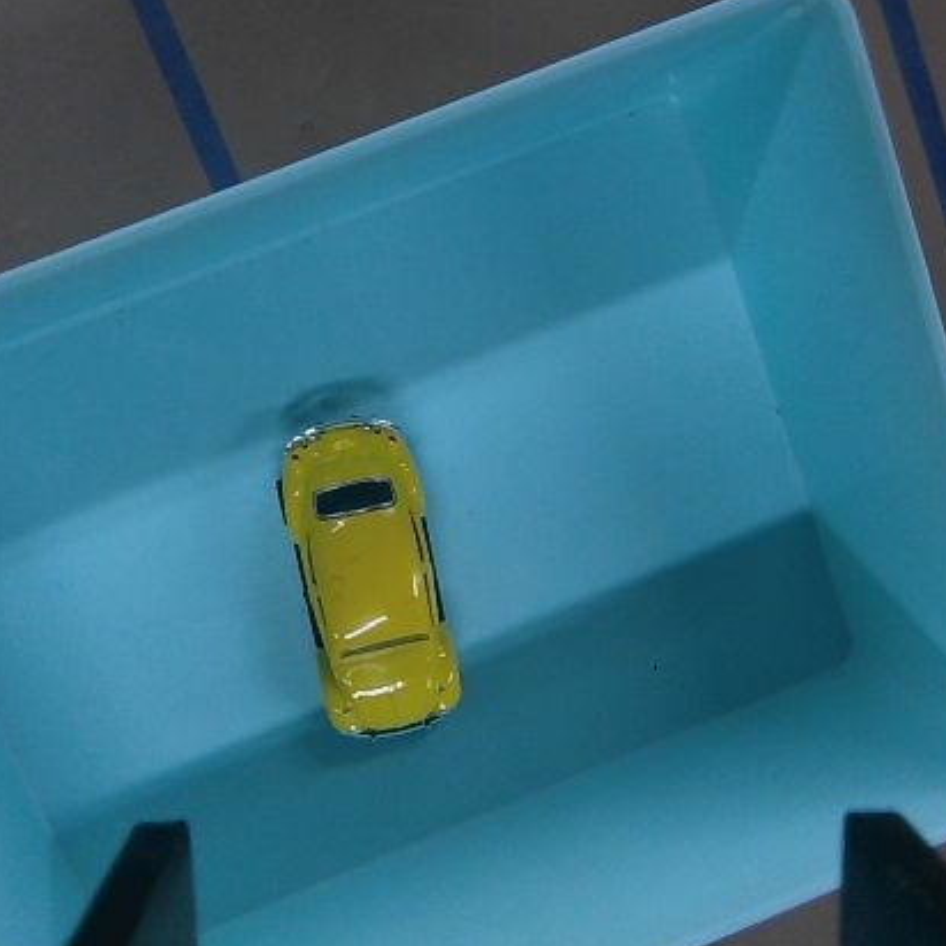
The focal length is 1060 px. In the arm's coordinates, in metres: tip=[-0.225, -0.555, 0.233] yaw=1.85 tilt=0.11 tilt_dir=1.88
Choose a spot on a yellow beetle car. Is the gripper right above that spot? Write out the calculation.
Yellow beetle car: pixel (352, 506)
Spot straight below the gripper: (406, 586)
Gap right in the picture ≈ -0.016 m
Gap up in the picture ≈ 0.027 m
Picture right, in the arm's axes = (cos(yaw), sin(yaw)) = (cos(1.85), sin(1.85)) = (-0.276, 0.961)
Picture up, in the arm's axes = (-sin(yaw), cos(yaw)) = (-0.961, -0.276)
Move = gap right × picture right + gap up × picture up = -0.016 × (-0.276, 0.961) + 0.027 × (-0.961, -0.276) = (-0.022, -0.023) m
Goal = tip + move = (-0.225, -0.555) + (-0.022, -0.023) = (-0.247, -0.578) m
Distance to move = √((-0.022)² + (-0.023)²) = 0.032 m
Lined up (within 0.02 m)? 0.032 ≥ 0.02, so no
